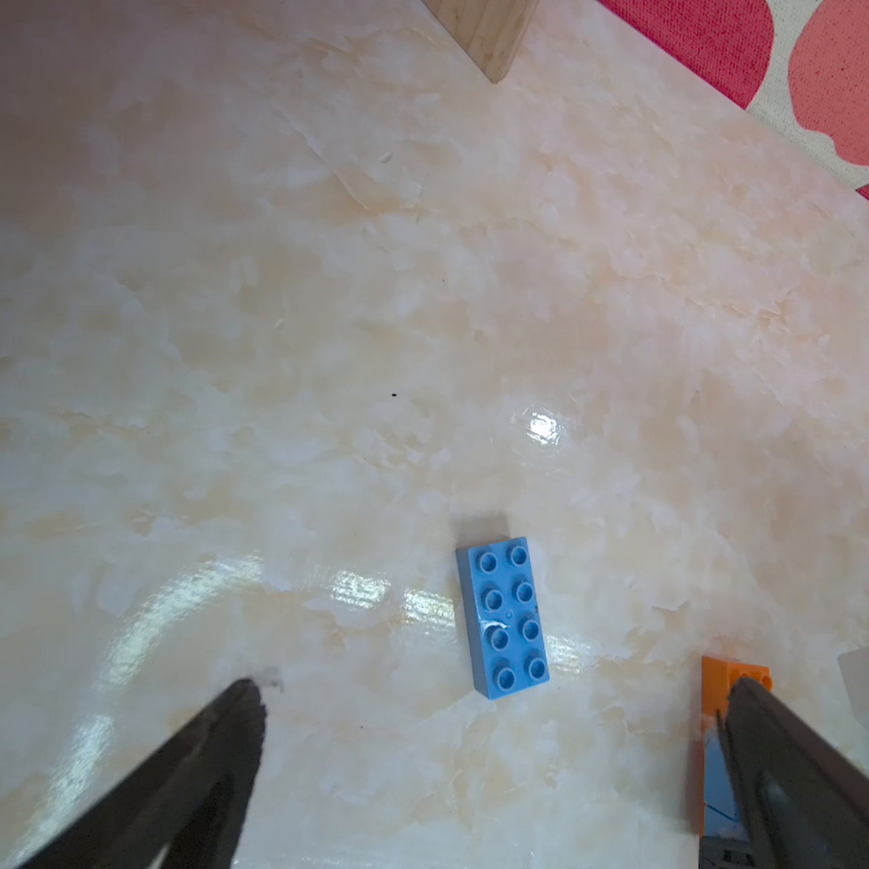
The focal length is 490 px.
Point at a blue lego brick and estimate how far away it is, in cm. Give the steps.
Position in the image: (494, 577)
Endpoints: (466, 624), (538, 614)
Size in the image = sqrt((538 - 466)^2 + (624 - 614)^2) = 73 px
Physical size: about 3.4 cm
Depth = focal length * physical size / size in the image = 490 * 3.4 / 73 = 22.8 cm
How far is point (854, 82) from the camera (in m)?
0.425
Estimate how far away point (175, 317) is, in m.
0.222
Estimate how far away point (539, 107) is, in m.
0.337
